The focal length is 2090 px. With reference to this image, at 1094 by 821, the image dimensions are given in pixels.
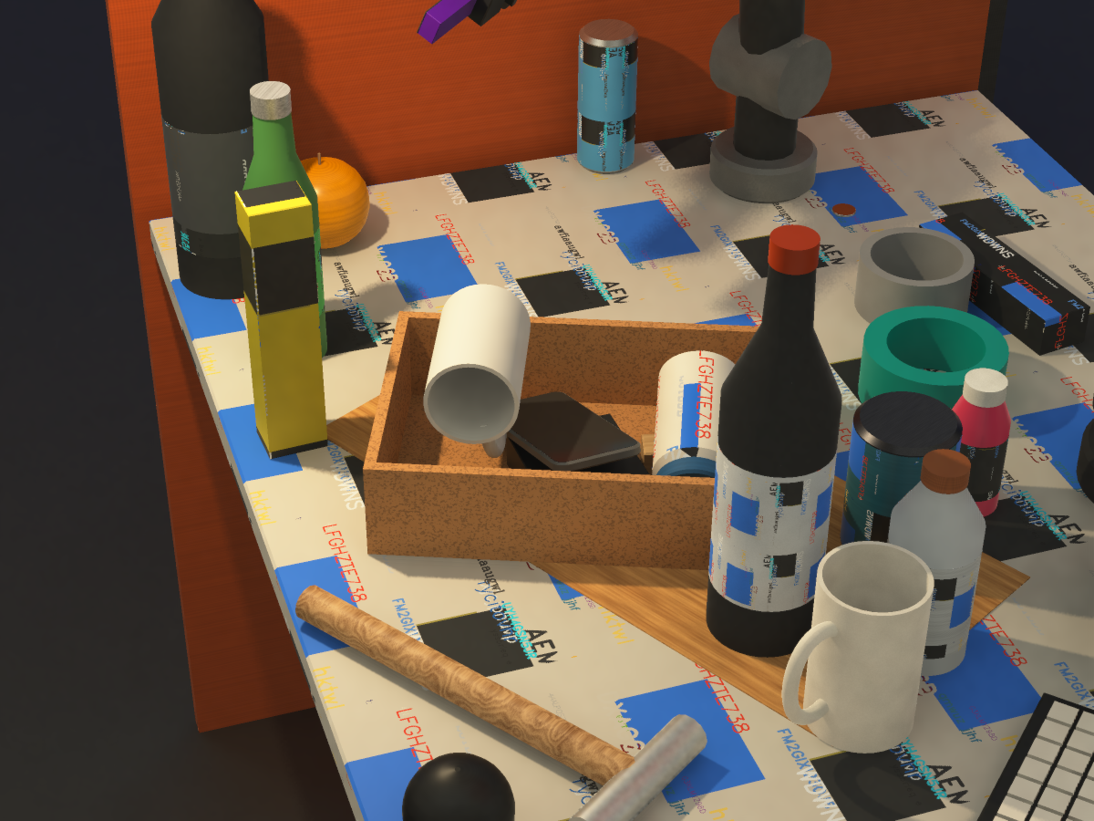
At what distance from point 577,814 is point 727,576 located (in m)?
0.206

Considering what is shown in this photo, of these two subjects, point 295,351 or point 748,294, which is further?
point 748,294

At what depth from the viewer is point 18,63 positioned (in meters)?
3.536

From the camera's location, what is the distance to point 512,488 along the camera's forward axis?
4.697 ft

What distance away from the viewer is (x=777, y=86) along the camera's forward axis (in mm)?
1806

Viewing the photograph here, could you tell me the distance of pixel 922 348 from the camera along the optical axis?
65.30 inches

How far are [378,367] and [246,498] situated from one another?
0.597ft

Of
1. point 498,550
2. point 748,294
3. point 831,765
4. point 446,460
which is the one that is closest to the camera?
point 831,765

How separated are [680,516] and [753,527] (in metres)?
0.114

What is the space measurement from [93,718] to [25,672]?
0.369 feet

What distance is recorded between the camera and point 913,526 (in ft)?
4.330

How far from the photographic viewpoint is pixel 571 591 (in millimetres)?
1444

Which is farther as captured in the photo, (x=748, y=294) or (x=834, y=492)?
(x=748, y=294)

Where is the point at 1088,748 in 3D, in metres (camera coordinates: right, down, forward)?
(0.336, 0.210, 1.299)

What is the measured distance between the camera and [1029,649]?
4.587 ft

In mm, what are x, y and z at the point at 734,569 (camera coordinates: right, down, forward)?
(122, 103, 1357)

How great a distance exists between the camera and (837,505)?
4.994ft

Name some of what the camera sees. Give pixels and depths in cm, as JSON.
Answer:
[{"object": "box", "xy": [1017, 290], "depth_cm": 170.0}]
